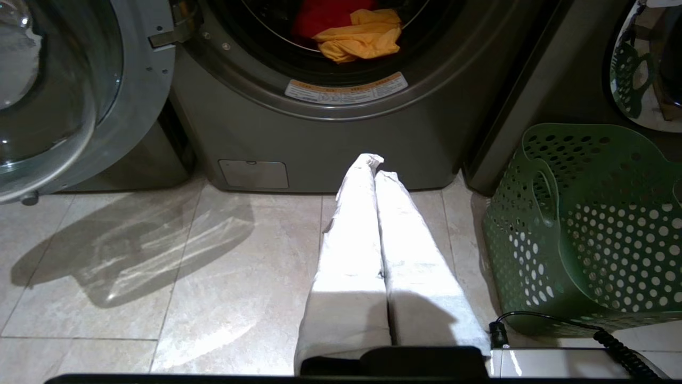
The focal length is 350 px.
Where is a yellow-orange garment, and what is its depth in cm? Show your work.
Position in the image: (365, 39)
Opposite edges: (317, 41), (400, 28)
Size in pixels = sqrt((400 - 317)^2 + (41 - 28)^2) = 84 px
Physical size: about 17.1 cm
Distance from the camera = focal length * physical size / size in pixels = 350 * 17.1 / 84 = 71.3 cm
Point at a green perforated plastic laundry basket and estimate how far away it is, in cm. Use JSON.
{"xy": [583, 220], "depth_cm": 83.2}
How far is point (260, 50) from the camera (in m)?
0.642
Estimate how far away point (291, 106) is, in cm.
70.6
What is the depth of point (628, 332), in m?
0.778
